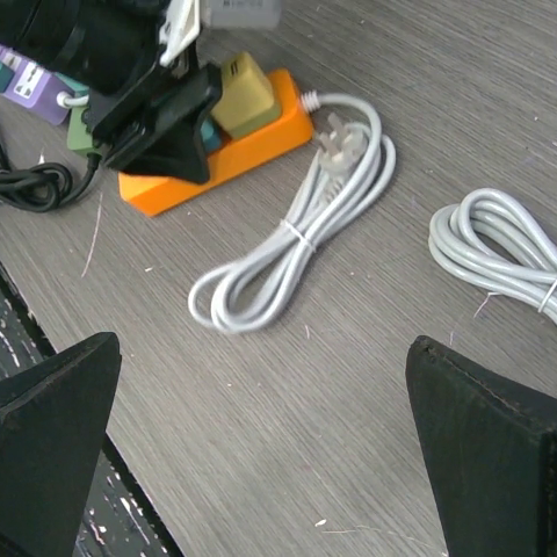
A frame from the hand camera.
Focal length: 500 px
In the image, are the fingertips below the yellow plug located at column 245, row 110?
yes
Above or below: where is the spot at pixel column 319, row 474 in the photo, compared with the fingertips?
below
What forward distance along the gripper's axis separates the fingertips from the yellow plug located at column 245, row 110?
around 8.8 in
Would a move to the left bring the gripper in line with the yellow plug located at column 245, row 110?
yes
